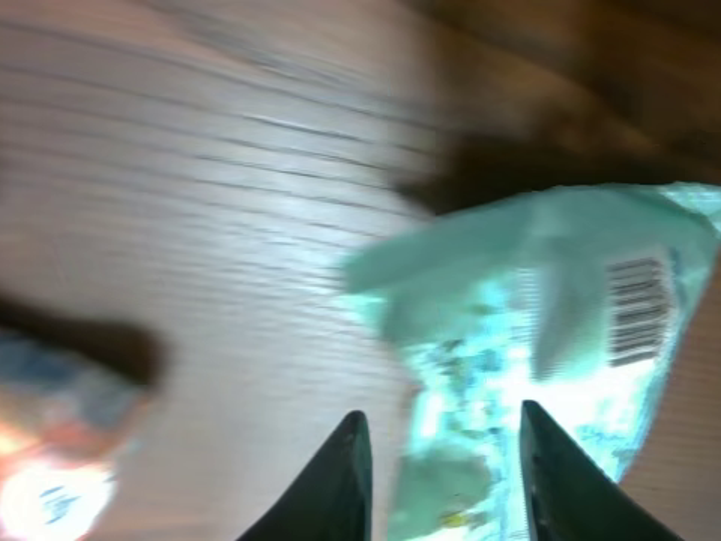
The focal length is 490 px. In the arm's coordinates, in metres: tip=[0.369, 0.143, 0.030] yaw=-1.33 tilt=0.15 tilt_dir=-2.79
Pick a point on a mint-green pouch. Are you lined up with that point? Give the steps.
Mint-green pouch: at (530, 301)
Going straight down, the gripper lands at: (429, 379)
Gap right in the image ≈ 0.021 m
Gap up in the image ≈ 0.022 m
Image right, in the arm's axes = (cos(yaw), sin(yaw)) = (cos(-1.33), sin(-1.33)) = (0.238, -0.971)
Image up, in the arm's axes = (-sin(yaw), cos(yaw)) = (0.971, 0.238)
Move = gap right × image right + gap up × image up = 0.021 × (0.238, -0.971) + 0.022 × (0.971, 0.238) = (0.026, -0.015) m
Goal = tip + move = (0.369, 0.143) + (0.026, -0.015) = (0.395, 0.128) m
Length of the move = √(0.026² + (-0.015)²) = 0.030 m
Lined up (within 0.02 m)? 0.030 ≥ 0.02, so no
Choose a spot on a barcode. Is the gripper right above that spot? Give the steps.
Barcode: at (640, 295)
Going straight down, the gripper lands at: (429, 379)
Gap right in the image ≈ 0.043 m
Gap up in the image ≈ 0.022 m
Image right, in the arm's axes = (cos(yaw), sin(yaw)) = (cos(-1.33), sin(-1.33)) = (0.238, -0.971)
Image up, in the arm's axes = (-sin(yaw), cos(yaw)) = (0.971, 0.238)
Move = gap right × image right + gap up × image up = 0.043 × (0.238, -0.971) + 0.022 × (0.971, 0.238) = (0.032, -0.037) m
Goal = tip + move = (0.369, 0.143) + (0.032, -0.037) = (0.401, 0.106) m
Length of the move = √(0.032² + (-0.037)²) = 0.049 m
Lined up (within 0.02 m)? 0.049 ≥ 0.02, so no
